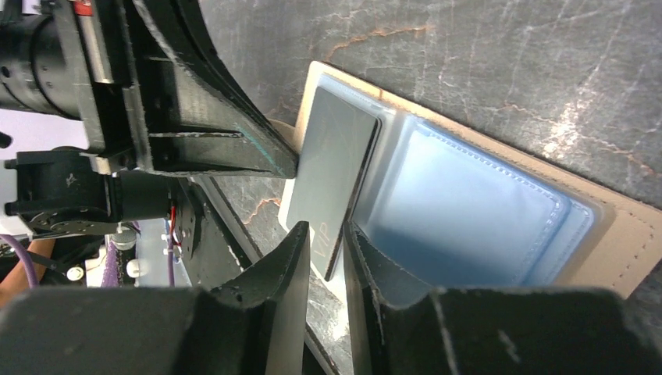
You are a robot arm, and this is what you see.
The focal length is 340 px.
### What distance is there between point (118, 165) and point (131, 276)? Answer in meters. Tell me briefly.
Straight-line distance, point (118, 165) to point (131, 276): 0.746 m.

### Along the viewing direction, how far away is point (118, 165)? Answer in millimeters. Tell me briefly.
The z-distance from the camera to point (118, 165) is 175 mm.

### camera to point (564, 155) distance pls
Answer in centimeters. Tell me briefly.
The range from the camera to point (564, 155) is 9.4 cm.

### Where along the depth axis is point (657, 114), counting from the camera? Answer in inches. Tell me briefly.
Point (657, 114) lies at roughly 3.1 in from the camera.

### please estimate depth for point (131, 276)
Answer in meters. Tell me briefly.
The range from the camera to point (131, 276) is 0.791 m.

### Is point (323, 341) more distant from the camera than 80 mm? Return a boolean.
true

